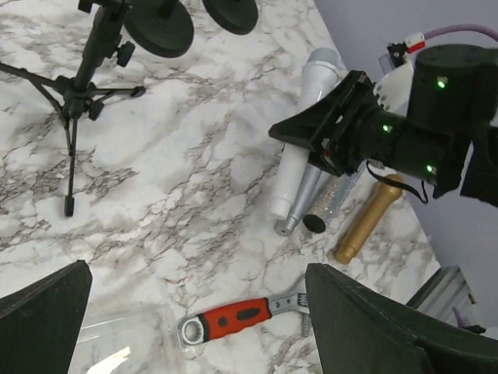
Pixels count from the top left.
From fingertips to the red-handled wrench, what's the distance? -> 33 cm
How far forward along the approach axis does the white microphone sit relative to the gripper's fingertips? -> 37 cm
lateral delta fingertips to the stand at column 79, row 92 -> left: 13 cm
Looking at this photo, what's the depth of the stand at column 79, row 92? -> 38 cm
Where does the white microphone sit laterally compared with the fingertips? -> right: 13 cm
